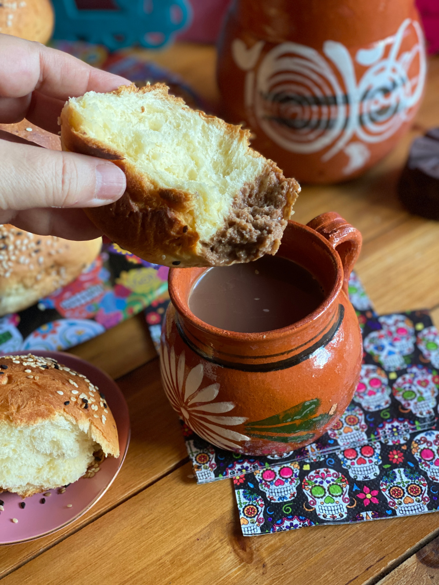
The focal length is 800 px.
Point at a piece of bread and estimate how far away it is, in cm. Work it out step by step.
Pixel: (179, 178)
Endpoints: (66, 103), (277, 245)
Size in pixels = √((277 - 66)² + (245 - 103)²) = 254 px
Actual size ≈ 10.1 cm
Depth = focal length · actual size / size in pixels = 800 · 10.1 / 254 = 31.8 cm
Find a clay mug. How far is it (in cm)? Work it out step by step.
Pixel: (268, 362)
Endpoints: (198, 434), (360, 234)
Size in pixels = √((360 - 198)² + (434 - 234)²) = 257 px
Actual size ≈ 10.8 cm
Depth = focal length · actual size / size in pixels = 800 · 10.8 / 257 = 33.6 cm
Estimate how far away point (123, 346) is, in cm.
42.8
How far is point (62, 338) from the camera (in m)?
0.425
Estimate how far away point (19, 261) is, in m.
0.428
